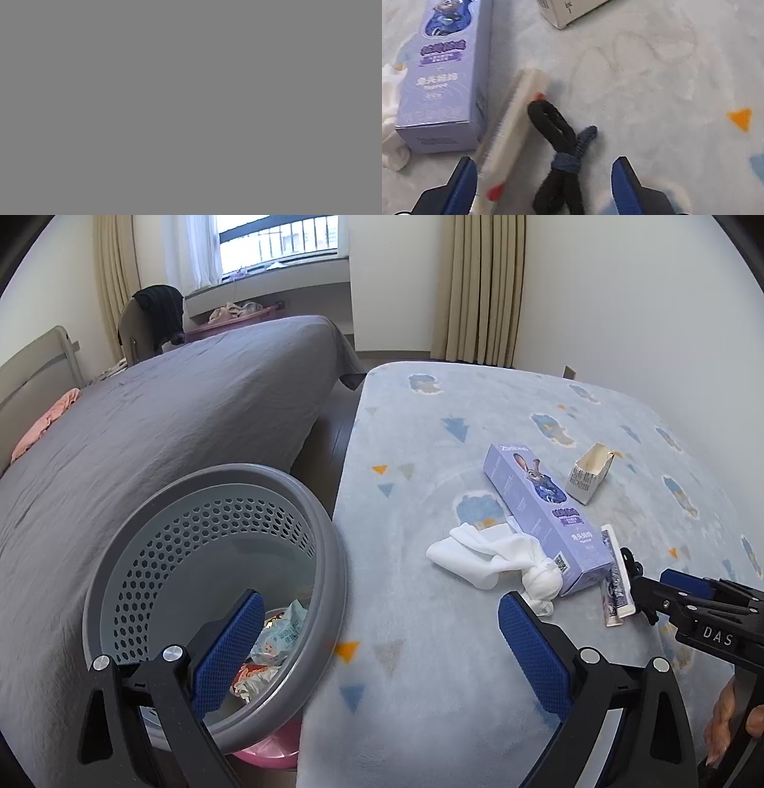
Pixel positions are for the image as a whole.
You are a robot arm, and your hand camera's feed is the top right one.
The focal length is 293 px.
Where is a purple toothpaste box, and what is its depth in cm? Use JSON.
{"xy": [452, 54], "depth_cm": 16.4}
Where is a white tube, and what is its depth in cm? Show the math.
Location: (509, 135)
Endpoints: (473, 214), (536, 69)
Apparent span = √((536 − 473)² + (214 − 69)²) = 158 px
Real span ≈ 8.4 cm
Distance from the camera = focal length × real span ÷ apparent span = 293 × 8.4 ÷ 158 = 15.6 cm
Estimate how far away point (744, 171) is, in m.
0.122
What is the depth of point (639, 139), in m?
0.147
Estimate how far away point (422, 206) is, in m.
0.083
